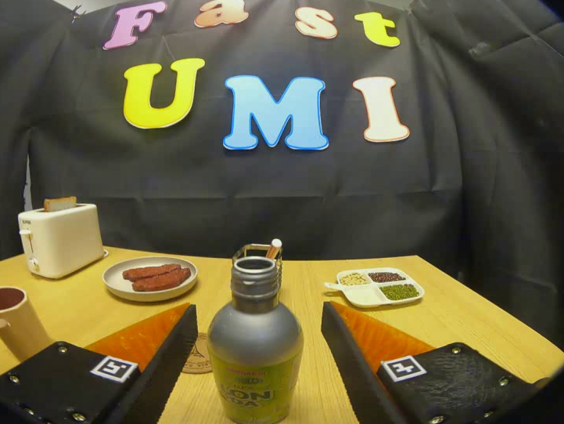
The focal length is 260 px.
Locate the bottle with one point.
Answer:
(255, 353)

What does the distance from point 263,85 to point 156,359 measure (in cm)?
78.9

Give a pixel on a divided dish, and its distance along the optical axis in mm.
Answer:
[364, 297], 386 mm

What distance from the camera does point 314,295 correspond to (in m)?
0.418

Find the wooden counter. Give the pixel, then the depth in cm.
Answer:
(461,321), 28.1 cm

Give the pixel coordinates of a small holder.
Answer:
(258,252)

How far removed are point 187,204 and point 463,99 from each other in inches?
38.46

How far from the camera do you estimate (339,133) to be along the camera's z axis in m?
0.698

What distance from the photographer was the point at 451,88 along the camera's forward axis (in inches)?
25.71

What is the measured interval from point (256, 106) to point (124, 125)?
1.450 ft

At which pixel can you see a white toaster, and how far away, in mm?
(61, 238), 390 mm

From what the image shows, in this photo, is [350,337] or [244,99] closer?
[350,337]

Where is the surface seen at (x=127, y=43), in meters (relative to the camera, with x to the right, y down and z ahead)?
(-0.589, -0.759, 0.650)

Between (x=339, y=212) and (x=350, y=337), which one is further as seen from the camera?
(x=339, y=212)

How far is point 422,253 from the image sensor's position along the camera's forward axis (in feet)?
2.277

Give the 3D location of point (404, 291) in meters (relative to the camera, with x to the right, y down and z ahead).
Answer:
(0.217, 0.159, 0.394)

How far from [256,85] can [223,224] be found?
19.13 inches

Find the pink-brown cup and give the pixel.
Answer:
(11, 317)

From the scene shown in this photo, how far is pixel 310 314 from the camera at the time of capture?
1.163 ft

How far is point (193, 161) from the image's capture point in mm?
697

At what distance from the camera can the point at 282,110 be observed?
0.691 m

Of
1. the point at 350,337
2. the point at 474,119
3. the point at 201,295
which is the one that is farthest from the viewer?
the point at 474,119

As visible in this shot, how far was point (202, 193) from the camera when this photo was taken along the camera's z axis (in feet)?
2.309
